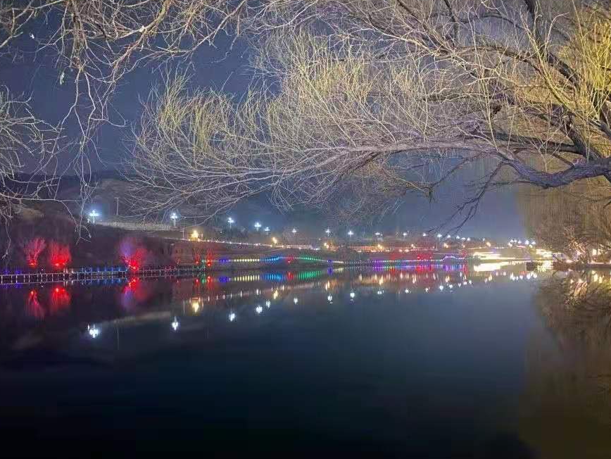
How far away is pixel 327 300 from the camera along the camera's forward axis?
67.5 ft

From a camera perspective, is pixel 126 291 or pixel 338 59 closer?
pixel 338 59

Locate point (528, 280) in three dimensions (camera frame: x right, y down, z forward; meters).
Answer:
(11.57, 2.65, 29.43)

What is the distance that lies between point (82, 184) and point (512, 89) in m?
4.58

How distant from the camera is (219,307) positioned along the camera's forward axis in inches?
716

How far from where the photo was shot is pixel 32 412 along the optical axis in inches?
252

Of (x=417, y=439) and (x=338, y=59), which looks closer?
(x=417, y=439)

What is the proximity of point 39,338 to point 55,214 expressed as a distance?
147 feet

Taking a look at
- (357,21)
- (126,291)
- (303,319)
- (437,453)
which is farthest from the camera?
(126,291)

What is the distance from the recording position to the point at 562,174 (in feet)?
19.3

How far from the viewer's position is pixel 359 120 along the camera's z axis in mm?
5965

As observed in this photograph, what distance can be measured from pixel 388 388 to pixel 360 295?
51.4 ft

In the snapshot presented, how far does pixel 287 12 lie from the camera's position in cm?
566

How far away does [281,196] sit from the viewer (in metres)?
6.68

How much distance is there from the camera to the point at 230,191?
648cm

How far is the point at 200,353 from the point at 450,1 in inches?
270

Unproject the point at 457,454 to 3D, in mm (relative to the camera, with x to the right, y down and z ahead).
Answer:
(1312, 1936, 4863)

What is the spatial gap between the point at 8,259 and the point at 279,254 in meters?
37.3

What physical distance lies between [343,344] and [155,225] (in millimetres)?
4222

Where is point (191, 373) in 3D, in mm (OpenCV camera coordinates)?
(-1673, 2106, 8285)

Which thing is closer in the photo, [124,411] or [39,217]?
[124,411]

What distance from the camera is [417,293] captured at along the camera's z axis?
23260 millimetres

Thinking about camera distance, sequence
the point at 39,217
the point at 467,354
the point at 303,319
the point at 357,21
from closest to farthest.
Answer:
the point at 357,21, the point at 467,354, the point at 303,319, the point at 39,217
